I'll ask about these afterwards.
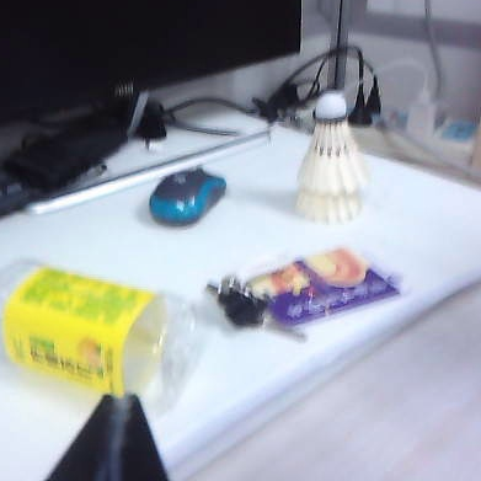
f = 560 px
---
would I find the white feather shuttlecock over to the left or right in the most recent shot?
right
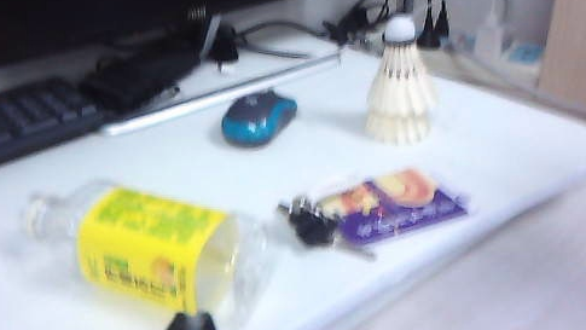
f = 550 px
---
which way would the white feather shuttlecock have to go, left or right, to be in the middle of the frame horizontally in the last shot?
left
